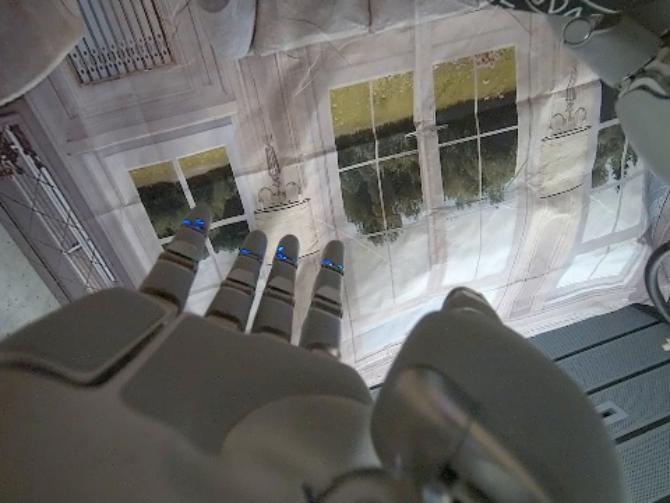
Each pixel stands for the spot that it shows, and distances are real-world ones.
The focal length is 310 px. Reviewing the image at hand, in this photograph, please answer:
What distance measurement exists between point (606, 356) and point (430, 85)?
1930 millimetres

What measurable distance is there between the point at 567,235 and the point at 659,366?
1.595m

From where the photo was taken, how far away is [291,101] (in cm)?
52.1

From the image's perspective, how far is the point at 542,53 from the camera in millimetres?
595

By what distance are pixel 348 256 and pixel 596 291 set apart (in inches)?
28.85

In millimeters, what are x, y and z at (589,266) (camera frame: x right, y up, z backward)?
(621, -35, -821)

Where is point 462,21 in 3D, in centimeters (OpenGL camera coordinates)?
(20.9, 35.3, -55.0)

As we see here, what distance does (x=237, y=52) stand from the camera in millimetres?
475

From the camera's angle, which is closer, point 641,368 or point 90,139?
point 90,139

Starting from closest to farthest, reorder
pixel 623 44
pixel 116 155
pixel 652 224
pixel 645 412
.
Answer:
1. pixel 623 44
2. pixel 116 155
3. pixel 652 224
4. pixel 645 412

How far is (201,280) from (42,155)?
30.7 cm

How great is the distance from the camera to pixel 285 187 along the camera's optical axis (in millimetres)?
569

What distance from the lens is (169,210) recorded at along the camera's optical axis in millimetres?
537

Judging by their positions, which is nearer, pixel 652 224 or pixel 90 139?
pixel 90 139

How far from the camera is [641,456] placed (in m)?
1.381

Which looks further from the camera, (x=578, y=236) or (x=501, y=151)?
(x=578, y=236)

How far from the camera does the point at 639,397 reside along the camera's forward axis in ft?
5.188

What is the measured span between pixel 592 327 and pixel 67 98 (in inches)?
99.41

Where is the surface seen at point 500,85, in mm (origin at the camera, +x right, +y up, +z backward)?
(293, 273, -594)

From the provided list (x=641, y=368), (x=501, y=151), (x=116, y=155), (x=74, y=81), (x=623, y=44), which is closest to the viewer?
(x=623, y=44)

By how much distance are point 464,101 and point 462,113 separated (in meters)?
0.019

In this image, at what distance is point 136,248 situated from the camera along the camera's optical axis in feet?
1.792

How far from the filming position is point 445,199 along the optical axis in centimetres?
63.0
